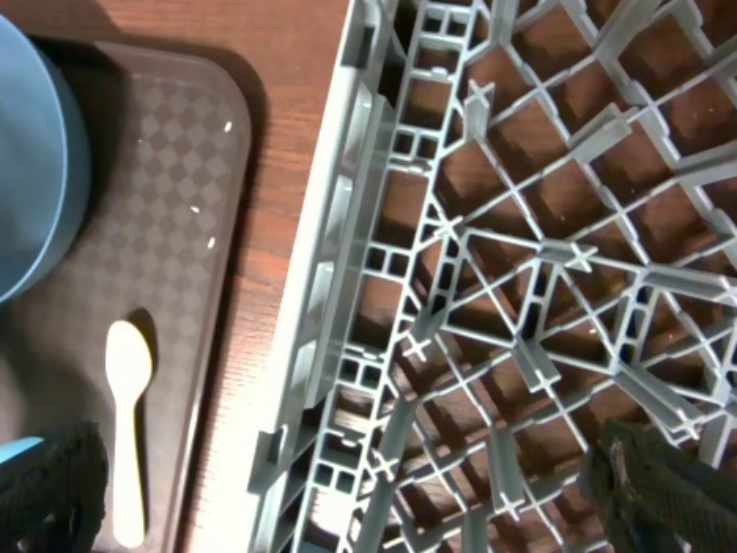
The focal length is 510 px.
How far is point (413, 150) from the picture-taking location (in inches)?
11.23

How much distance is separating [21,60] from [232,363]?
243 millimetres

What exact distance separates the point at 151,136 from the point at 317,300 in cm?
18.5

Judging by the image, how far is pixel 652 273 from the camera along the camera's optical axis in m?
0.265

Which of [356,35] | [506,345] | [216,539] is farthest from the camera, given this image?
[216,539]

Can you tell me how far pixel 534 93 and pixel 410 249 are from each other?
0.336 feet

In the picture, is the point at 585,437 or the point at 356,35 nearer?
the point at 356,35

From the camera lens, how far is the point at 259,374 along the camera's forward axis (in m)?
0.328

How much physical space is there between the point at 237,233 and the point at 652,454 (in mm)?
281

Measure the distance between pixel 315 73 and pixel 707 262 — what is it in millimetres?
240

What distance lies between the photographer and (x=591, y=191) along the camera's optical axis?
278mm

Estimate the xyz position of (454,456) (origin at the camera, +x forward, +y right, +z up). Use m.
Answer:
(0.291, 0.048, -0.101)

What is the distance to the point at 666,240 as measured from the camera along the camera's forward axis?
0.898 feet

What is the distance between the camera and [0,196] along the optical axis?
0.353 m

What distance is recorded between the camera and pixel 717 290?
260 millimetres

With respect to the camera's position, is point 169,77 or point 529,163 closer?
point 529,163

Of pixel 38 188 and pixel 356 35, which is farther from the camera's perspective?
pixel 38 188

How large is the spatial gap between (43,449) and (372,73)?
0.645ft

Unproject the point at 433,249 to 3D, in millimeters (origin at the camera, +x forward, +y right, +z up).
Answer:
(291, 36, 15)

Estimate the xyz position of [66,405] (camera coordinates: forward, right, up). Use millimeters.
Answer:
(354, -217, -93)

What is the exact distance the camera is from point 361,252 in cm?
28.5

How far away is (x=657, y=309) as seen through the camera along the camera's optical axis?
0.891 ft

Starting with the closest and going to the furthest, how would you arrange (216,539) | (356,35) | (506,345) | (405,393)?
(356,35)
(506,345)
(405,393)
(216,539)
